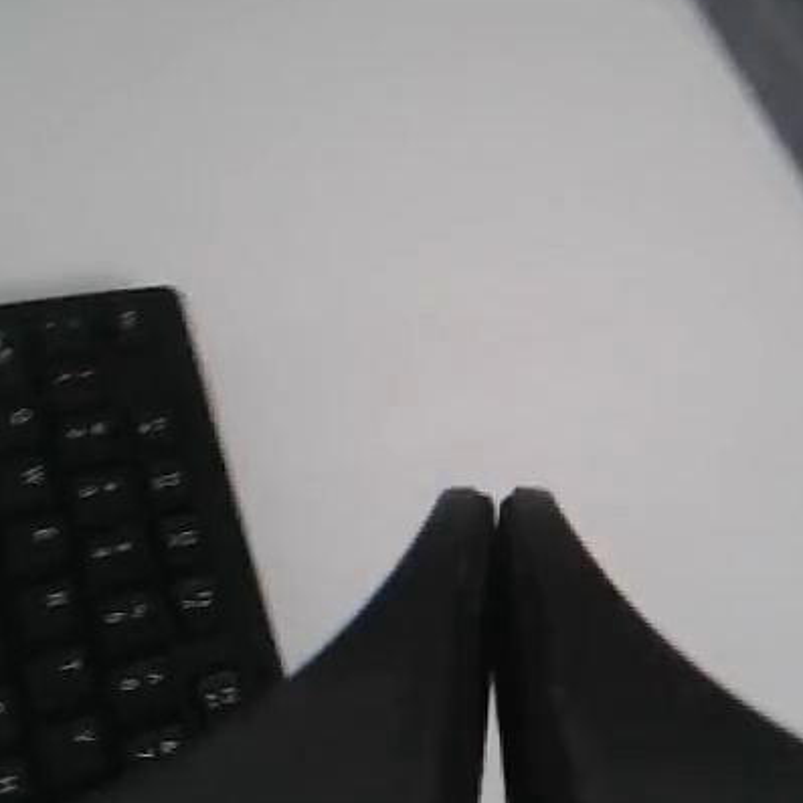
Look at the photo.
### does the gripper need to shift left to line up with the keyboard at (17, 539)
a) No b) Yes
b) Yes

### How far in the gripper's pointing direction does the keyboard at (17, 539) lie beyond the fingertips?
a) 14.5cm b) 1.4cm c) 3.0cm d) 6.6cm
a) 14.5cm

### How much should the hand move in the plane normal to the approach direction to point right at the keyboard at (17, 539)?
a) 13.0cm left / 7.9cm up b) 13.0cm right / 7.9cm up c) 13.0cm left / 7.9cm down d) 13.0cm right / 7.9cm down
c) 13.0cm left / 7.9cm down

